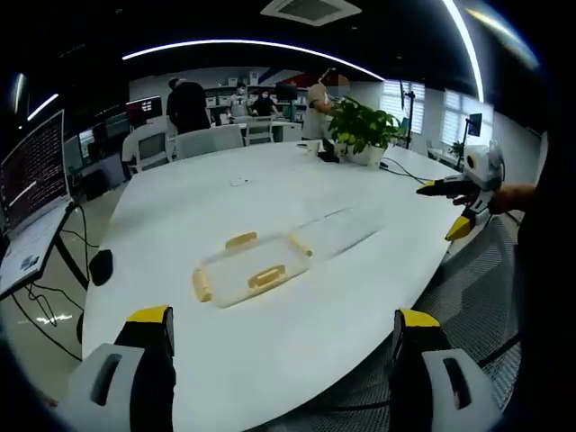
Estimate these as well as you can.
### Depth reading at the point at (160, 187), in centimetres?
61.9

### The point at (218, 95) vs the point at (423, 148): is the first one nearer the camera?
no

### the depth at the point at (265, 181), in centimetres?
63.1

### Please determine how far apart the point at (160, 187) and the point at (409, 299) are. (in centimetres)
82.5

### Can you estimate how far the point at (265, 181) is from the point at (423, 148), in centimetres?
461.4

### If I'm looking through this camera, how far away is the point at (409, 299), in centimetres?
24.6

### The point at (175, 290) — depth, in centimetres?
25.8

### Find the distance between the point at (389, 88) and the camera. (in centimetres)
408.2

